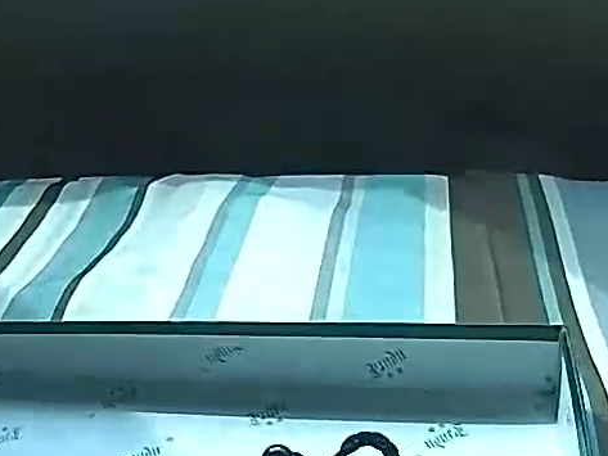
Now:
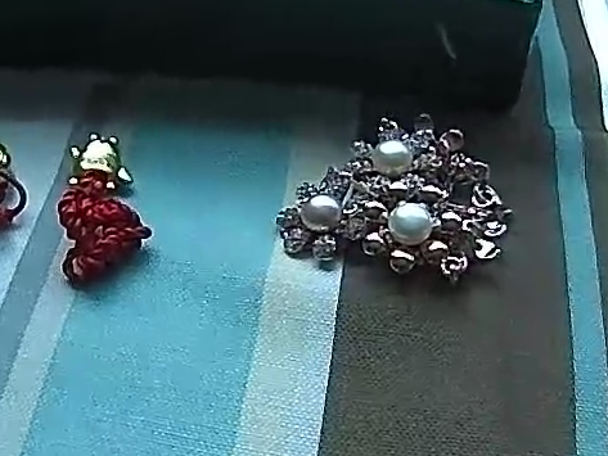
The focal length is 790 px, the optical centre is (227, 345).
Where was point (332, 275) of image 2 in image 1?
out of view
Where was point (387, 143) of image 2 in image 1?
out of view
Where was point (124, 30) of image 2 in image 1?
out of view
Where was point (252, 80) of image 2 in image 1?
out of view
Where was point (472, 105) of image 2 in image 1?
out of view
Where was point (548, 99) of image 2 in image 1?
out of view
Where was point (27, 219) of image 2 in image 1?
out of view
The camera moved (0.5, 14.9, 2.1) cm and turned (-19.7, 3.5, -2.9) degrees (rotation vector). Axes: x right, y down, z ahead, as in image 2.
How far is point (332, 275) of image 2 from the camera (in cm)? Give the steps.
In image 1: out of view, so can't triangulate
Estimated depth ≈ 17.0 cm
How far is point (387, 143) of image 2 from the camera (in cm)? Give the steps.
In image 1: out of view, so can't triangulate
Estimated depth ≈ 17.5 cm
